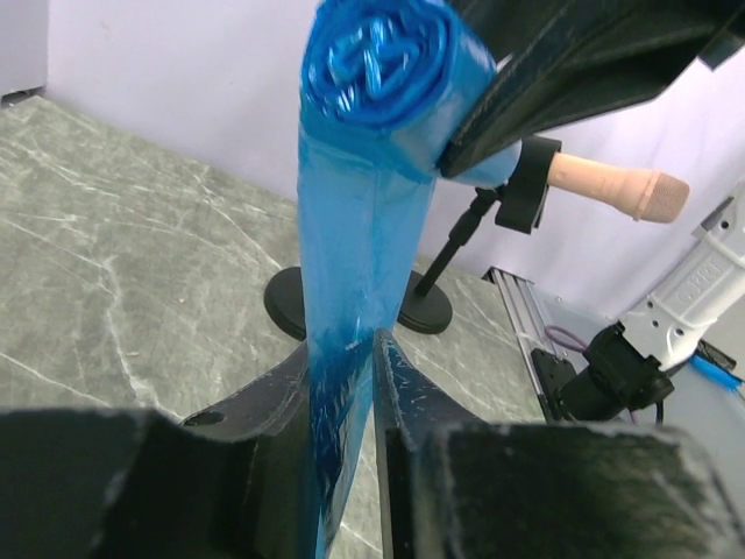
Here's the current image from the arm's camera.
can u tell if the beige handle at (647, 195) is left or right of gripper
The beige handle at (647, 195)? right.
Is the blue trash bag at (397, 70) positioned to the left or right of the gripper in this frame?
I'd say right.
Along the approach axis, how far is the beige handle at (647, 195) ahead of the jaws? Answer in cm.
That'd be 24.3 cm.
